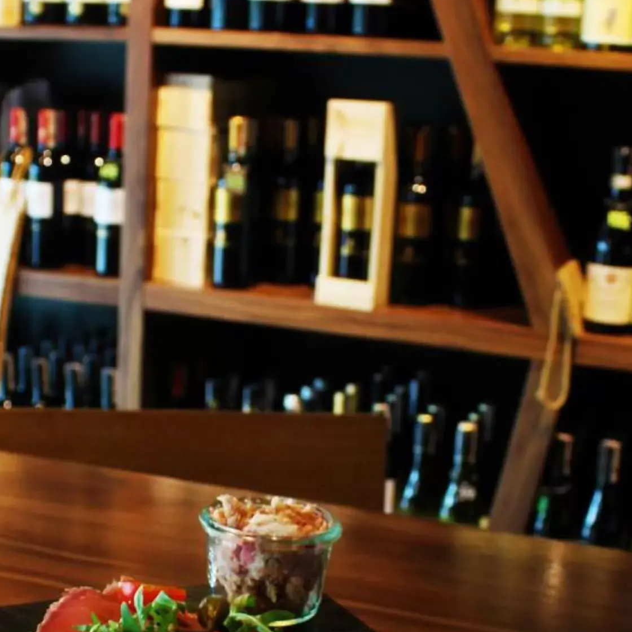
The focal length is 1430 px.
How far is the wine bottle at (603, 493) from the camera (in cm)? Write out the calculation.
Edge pixels: (610, 436), (598, 546)
Physical size ≈ 17.8 cm
Size in pixels = √((610 − 598)² + (546 − 436)²) = 111 px
Depth = focal length × physical size / size in pixels = 1430 × 17.8 / 111 = 229.3 cm
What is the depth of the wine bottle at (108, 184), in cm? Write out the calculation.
Edge pixels: (113, 112), (105, 276)
Physical size ≈ 28.6 cm
Size in pixels = √((113 − 105)² + (276 − 112)²) = 164 px
Depth = focal length × physical size / size in pixels = 1430 × 28.6 / 164 = 249.4 cm
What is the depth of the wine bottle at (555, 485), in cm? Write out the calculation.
Edge pixels: (561, 431), (550, 538)
Physical size ≈ 17.5 cm
Size in pixels = √((561 − 550)² + (538 − 431)²) = 108 px
Depth = focal length × physical size / size in pixels = 1430 × 17.5 / 108 = 231.7 cm
